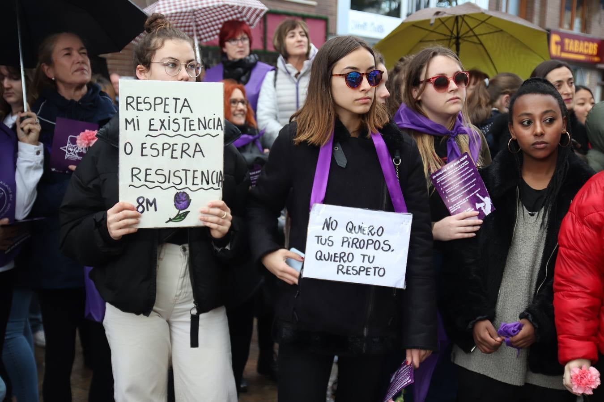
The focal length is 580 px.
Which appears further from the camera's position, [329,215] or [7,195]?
[7,195]

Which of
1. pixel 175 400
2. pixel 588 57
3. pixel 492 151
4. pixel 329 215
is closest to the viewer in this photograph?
pixel 329 215

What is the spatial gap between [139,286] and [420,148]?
1.53 metres

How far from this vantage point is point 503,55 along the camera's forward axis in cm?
539

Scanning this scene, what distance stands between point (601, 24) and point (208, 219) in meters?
21.0

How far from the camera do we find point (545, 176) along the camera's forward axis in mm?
2584

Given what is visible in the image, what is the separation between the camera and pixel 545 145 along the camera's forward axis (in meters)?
2.49

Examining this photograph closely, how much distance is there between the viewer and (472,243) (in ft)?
8.49

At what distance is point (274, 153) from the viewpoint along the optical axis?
8.06 ft

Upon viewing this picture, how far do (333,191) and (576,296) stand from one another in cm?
100

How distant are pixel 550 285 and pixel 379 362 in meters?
0.78

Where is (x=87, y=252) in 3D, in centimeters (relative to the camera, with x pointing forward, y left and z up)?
(238, 88, -21)

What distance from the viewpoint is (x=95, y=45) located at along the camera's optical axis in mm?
3633

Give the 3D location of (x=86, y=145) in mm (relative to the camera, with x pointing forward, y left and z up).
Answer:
(3160, 1172, 303)

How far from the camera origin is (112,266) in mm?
2428

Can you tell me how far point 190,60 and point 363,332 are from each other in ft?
4.48

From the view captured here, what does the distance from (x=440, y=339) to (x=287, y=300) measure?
94 centimetres

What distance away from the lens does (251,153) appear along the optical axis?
4234 millimetres

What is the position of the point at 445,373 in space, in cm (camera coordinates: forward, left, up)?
(325, -80, -96)

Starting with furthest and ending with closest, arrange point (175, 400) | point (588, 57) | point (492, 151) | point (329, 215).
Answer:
point (588, 57)
point (492, 151)
point (175, 400)
point (329, 215)

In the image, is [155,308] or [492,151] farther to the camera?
[492,151]

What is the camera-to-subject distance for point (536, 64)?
542cm
